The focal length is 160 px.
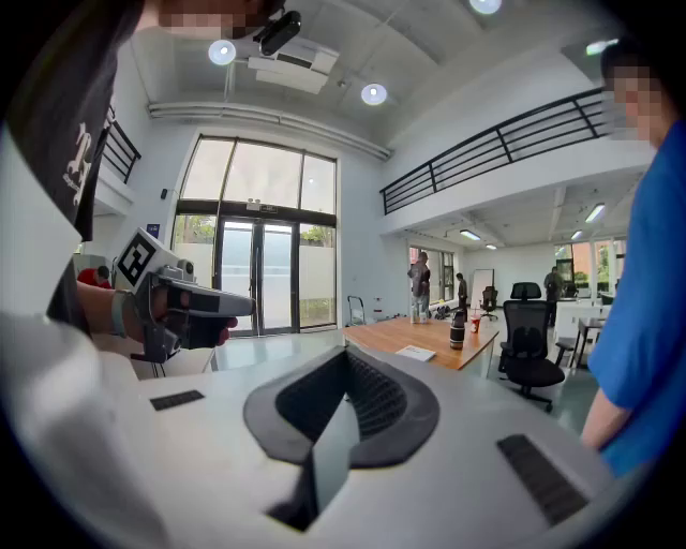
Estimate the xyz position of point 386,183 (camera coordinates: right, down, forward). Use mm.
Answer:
(1170, -2461, 4254)

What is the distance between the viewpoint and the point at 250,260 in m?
3.045

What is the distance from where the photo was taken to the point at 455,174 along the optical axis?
2447 millimetres

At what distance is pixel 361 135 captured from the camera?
381.5 cm

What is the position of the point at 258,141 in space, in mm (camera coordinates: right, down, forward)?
(-2116, -3138, 3042)

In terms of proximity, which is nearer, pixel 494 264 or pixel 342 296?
pixel 342 296

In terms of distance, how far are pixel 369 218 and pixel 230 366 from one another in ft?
13.920

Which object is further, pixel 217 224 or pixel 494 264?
pixel 494 264

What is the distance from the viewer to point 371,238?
13.420 feet

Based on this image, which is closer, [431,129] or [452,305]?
[431,129]

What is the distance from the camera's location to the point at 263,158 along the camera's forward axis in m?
3.124

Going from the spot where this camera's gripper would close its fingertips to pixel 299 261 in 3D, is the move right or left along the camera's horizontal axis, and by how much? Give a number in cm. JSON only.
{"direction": "left", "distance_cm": 103.0}

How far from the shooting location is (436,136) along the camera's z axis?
267.1 centimetres

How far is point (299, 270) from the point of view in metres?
3.547

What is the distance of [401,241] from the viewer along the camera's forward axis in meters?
4.582

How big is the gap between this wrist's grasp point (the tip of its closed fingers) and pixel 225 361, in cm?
299.5

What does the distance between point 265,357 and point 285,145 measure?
15.446 feet

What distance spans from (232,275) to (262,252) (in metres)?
0.769

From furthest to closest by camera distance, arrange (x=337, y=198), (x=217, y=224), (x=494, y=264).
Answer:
(x=494, y=264), (x=337, y=198), (x=217, y=224)

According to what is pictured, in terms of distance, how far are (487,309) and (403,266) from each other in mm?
3230

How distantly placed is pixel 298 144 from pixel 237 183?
1807 mm

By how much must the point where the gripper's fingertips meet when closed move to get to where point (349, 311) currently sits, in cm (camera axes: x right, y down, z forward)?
(10.8, 92.3, 357.8)

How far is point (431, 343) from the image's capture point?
39.33 inches

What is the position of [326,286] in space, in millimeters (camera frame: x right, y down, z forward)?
(-460, 413, 3825)

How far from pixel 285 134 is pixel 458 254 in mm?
7373

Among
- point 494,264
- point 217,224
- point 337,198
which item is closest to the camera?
point 217,224

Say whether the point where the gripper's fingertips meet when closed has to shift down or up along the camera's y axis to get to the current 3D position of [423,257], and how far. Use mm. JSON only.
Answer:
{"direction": "up", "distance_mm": 277}
